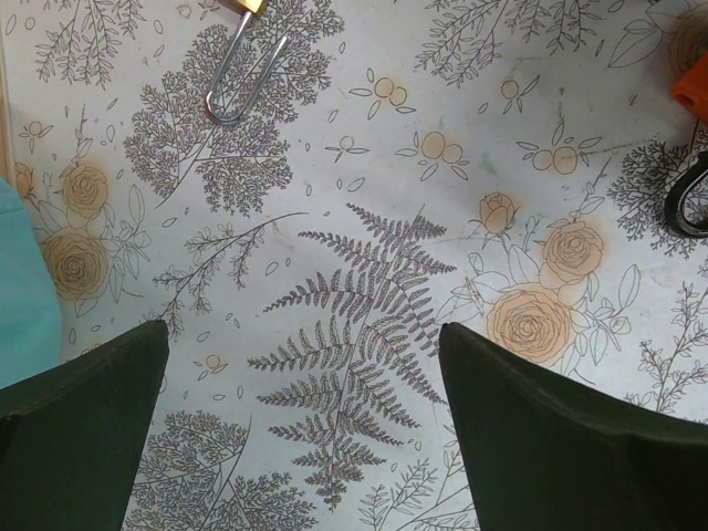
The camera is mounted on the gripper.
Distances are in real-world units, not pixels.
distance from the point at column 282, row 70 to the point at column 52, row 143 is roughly five inches
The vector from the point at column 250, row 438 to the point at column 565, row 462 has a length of eight inches.
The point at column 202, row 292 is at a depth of ten inches.
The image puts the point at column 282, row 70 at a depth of nine inches.
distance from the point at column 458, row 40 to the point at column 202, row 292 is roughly seven inches
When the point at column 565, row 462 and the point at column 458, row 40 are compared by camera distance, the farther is the point at column 458, row 40.
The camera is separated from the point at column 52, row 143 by ten inches.
